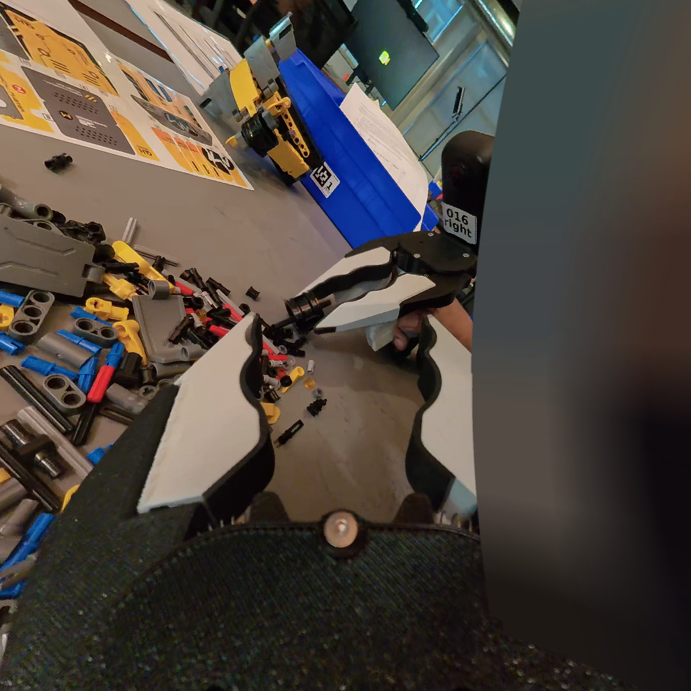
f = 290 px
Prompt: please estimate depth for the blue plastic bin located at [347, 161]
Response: The camera is 15.2 in from the blue plastic bin located at [347, 161].

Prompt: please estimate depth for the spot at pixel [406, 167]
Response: The camera is 21.8 in from the spot at pixel [406, 167].

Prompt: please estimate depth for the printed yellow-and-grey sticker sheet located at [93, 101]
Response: The camera is 8.1 in from the printed yellow-and-grey sticker sheet located at [93, 101].

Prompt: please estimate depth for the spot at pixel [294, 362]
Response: The camera is 8.5 in from the spot at pixel [294, 362].

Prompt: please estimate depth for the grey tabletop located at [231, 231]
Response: The camera is 9.7 in from the grey tabletop located at [231, 231].

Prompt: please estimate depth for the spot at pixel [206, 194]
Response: The camera is 9.8 in from the spot at pixel [206, 194].

